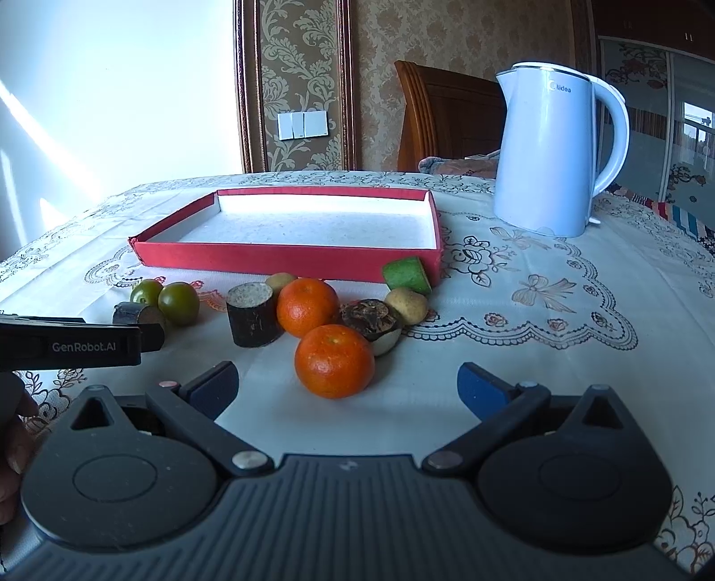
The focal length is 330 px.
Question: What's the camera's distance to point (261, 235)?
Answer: 39.0 cm

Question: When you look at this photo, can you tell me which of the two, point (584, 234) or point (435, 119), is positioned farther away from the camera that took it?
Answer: Point (435, 119)

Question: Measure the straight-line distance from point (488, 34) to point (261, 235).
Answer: 177.1 cm

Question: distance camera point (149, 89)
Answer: 76.4 cm

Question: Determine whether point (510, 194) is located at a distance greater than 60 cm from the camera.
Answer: No

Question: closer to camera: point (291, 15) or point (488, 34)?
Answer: Point (291, 15)

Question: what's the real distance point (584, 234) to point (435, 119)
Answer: 100.4 cm

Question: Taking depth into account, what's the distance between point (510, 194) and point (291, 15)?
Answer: 94.7 cm

